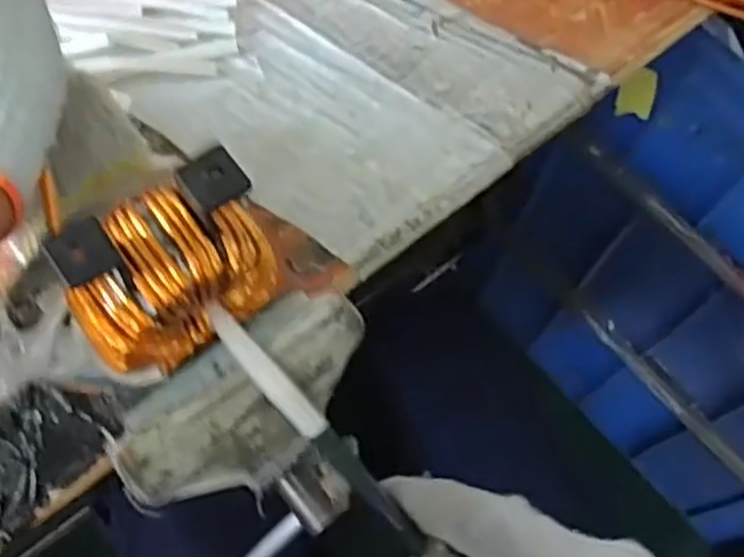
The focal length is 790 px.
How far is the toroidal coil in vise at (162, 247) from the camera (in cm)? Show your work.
Edges: (76, 320), (260, 227)
Real size ≈ 7.1 cm
Size in pixels = √((260 - 76)² + (320 - 227)²) = 206 px
Distance = focal length · real size / size in pixels = 790 · 7.1 / 206 = 27.2 cm
